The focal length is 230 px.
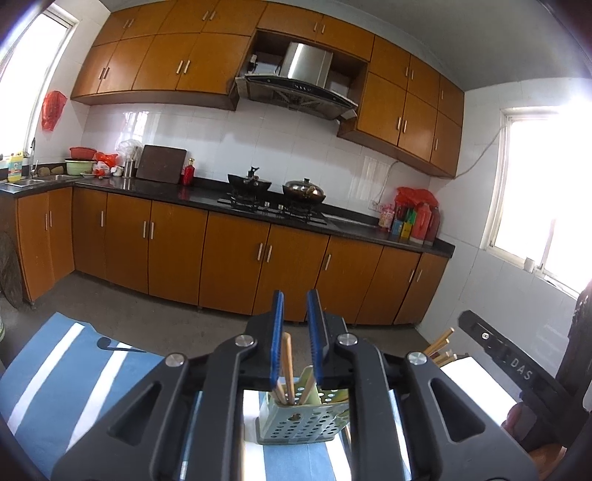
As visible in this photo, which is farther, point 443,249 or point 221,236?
point 443,249

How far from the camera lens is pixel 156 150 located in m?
1.52

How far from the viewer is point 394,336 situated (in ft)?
5.53

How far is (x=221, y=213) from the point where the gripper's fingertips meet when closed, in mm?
1232

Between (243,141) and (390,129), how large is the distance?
117.6 centimetres

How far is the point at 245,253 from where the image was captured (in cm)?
136.3

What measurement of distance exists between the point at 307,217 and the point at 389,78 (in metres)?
1.32

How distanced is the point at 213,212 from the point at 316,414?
47.92 inches

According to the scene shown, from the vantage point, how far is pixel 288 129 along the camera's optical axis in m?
1.72

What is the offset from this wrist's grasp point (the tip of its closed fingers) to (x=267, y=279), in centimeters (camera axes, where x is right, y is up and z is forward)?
(-17.9, -20.8, 130.5)

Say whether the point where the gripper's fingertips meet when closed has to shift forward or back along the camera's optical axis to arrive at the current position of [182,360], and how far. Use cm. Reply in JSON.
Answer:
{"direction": "back", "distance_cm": 6.8}

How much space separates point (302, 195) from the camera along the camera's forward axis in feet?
4.95

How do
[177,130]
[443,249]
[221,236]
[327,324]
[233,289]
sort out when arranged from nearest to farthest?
1. [327,324]
2. [221,236]
3. [233,289]
4. [177,130]
5. [443,249]

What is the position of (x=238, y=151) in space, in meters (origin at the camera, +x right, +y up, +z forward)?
(-0.465, 0.733, 1.704)

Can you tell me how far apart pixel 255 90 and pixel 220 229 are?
3.408 ft

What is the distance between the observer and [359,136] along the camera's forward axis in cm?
158.1

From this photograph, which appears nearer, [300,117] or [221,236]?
[221,236]

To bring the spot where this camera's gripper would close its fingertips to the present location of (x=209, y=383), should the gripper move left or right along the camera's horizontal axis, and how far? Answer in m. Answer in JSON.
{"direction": "left", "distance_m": 0.025}

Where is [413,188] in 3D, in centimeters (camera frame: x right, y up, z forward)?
(120.3, 53.8, 204.5)

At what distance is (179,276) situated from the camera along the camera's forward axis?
1330 millimetres

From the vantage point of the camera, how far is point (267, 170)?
178.8 centimetres

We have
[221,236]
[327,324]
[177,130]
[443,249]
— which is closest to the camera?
[327,324]

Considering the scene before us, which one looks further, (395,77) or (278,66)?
(278,66)

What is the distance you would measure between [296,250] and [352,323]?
0.78 meters

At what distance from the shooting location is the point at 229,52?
1132 millimetres

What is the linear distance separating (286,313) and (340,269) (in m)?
0.49

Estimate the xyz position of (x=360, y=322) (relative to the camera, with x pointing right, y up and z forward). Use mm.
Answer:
(521, -640, 1676)
